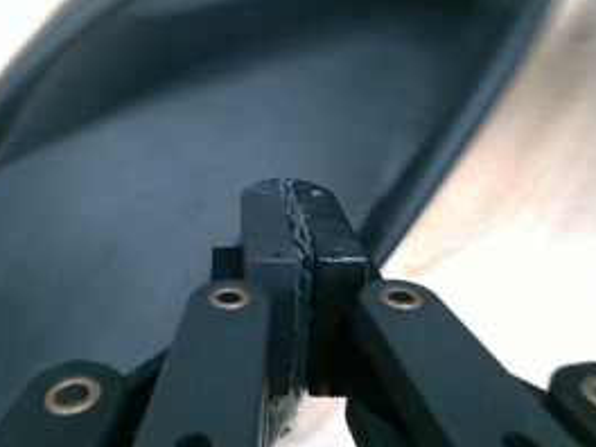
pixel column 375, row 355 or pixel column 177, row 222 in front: Pixel column 375, row 355
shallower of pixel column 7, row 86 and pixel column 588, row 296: Pixel column 7, row 86
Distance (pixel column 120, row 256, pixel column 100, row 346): 2 centimetres
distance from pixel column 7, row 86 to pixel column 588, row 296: 19 centimetres
